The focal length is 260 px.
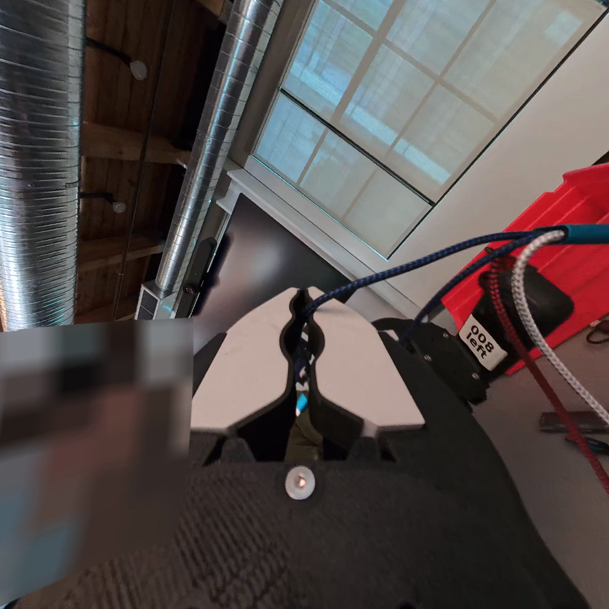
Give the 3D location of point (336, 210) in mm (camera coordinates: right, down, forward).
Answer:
(367, -1087, 2944)

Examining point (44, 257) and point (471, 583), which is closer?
point (471, 583)

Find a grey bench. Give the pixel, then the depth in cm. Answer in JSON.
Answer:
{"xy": [527, 461], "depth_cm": 28.0}

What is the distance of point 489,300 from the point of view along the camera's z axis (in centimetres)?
18.8

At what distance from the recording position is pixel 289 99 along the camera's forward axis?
8.857ft

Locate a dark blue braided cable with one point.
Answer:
(414,265)

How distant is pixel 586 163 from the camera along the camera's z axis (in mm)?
2013

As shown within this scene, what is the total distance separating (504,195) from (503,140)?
437 millimetres

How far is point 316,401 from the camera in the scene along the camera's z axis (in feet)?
0.232

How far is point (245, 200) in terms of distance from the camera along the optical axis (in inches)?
64.48

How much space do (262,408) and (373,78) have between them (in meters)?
3.211

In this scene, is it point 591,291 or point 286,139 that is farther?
point 286,139

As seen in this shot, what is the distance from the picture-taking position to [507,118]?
2.137 metres

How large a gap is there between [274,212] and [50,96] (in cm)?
188.1

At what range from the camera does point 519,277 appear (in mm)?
141

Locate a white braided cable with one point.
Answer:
(522, 300)

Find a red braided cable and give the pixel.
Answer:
(557,405)

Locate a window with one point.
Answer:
(412, 115)

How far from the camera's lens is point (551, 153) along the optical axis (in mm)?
2070

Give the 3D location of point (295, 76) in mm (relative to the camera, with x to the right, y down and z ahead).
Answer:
(-95, -2320, 2602)

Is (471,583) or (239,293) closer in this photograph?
(471,583)

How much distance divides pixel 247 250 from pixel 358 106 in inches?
77.06

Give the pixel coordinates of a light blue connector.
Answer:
(301,403)
